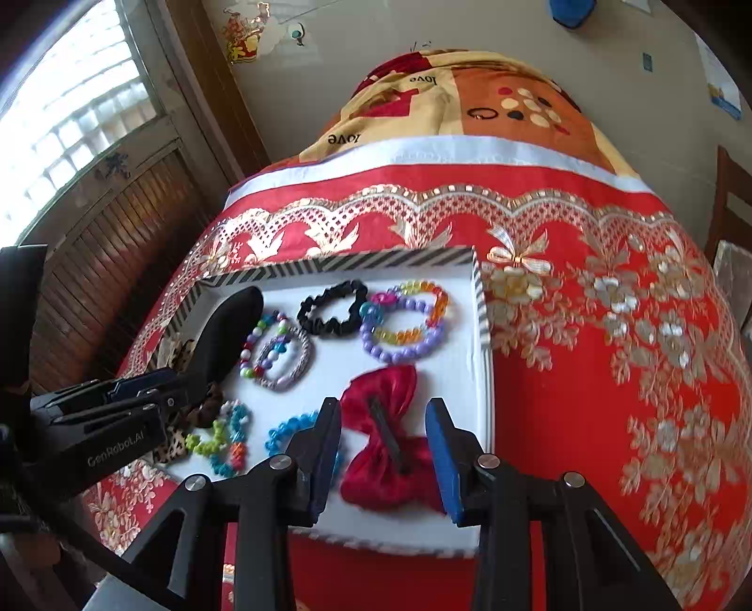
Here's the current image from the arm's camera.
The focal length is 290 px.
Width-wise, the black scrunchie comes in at 63 millimetres.
